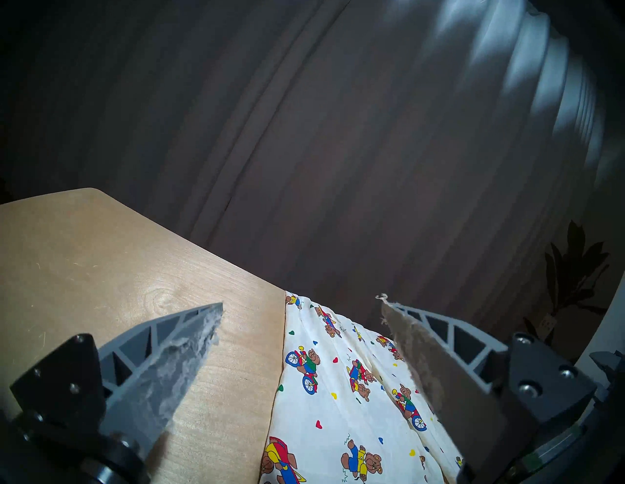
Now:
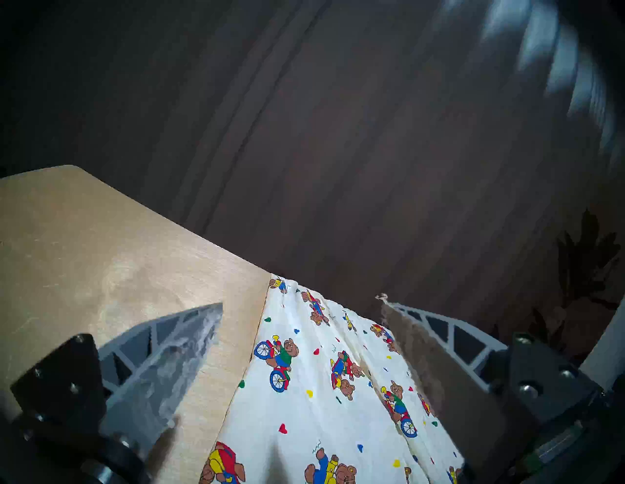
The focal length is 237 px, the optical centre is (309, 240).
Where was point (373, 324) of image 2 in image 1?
[378, 336]
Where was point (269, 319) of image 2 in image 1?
[292, 332]
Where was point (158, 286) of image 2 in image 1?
[195, 304]
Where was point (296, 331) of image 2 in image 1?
[315, 342]
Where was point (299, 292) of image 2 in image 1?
[313, 307]
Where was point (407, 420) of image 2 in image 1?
[417, 416]
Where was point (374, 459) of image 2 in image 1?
[393, 450]
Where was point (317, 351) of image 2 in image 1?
[335, 360]
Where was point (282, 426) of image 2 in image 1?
[318, 422]
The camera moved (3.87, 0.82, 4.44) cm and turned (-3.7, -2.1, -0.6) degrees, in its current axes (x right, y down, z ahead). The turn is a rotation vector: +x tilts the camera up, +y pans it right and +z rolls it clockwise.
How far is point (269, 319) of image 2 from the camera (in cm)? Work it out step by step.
Same point in image 1: (292, 332)
Lens distortion: small
Corrected for the turn = (292, 332) rotated by (3.7, 2.1, 0.6) degrees = (300, 315)
Disparity in x = 300 - 269 = 31 px
Pixels from centre = 300 - 309 = -9 px
Depth = (focal length * move right - pixels from centre * move ahead) / disparity = (237 * 3.87 - (-9) * 4.44) / 31 = (917.19 - (-39.96)) / 31 = 957.15 / 31 = 30.9 cm
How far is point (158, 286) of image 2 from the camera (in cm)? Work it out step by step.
Same point in image 1: (195, 304)
Lens distortion: too large to triangulate
Depth ~ 25.9 cm
